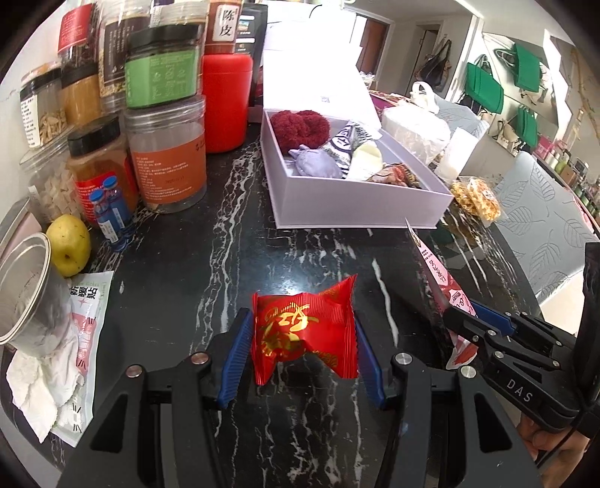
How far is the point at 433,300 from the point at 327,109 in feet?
1.127

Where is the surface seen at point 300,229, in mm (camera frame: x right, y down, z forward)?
(2, -25, 230)

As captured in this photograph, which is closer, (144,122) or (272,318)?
(272,318)

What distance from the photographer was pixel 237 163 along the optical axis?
0.970ft

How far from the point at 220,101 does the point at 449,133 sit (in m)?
0.443

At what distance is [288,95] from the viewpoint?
33.0cm

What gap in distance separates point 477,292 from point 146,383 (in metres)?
0.317

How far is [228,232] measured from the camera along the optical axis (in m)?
0.210

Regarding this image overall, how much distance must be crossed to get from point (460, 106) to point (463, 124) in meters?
0.162

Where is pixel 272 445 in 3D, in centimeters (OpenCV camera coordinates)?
(-1.6, 11.7, 10.4)

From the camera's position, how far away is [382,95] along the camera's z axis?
510 mm

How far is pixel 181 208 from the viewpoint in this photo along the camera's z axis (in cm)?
21.5

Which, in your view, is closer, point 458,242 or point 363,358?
point 363,358

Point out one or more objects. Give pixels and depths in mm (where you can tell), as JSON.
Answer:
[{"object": "black marble table", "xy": [225, 244], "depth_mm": 200}, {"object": "purple soft toy", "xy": [319, 163], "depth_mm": 262}, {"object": "open lilac box", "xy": [360, 203], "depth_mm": 221}, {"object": "red canister", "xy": [225, 101], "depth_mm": 250}, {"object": "yellow pear", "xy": [69, 244]}, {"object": "tin", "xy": [23, 285]}]

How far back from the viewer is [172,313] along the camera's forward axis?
14.9cm

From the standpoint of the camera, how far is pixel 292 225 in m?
0.227

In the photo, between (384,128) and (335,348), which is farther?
(384,128)

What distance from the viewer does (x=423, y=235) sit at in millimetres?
266
